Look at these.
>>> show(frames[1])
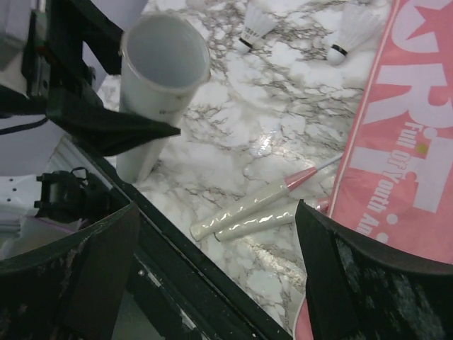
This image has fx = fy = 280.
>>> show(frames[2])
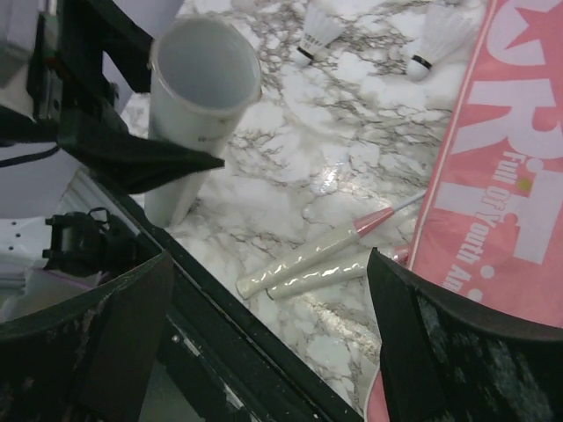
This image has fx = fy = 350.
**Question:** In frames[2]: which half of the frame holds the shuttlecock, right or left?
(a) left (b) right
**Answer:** b

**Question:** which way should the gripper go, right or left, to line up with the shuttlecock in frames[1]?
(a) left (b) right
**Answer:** b

